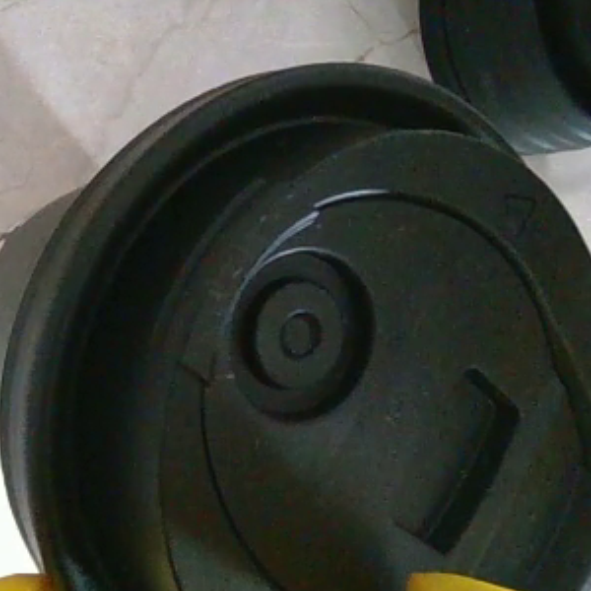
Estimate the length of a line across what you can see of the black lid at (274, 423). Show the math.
Actual span: about 7.5 cm
Opposite edges: (47, 572), (574, 227)
Span in the image = sqrt((574 - 47)^2 + (572 - 227)^2) = 630 px
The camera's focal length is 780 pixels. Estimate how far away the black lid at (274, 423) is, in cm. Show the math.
Depth = focal length * actual span / span in the image = 780 * 7.5 / 630 = 9.3 cm
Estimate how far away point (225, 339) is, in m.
0.076
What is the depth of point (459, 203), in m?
0.088
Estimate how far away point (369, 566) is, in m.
0.089
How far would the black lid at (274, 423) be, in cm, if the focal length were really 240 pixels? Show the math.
Depth = focal length * actual span / span in the image = 240 * 7.5 / 630 = 2.9 cm
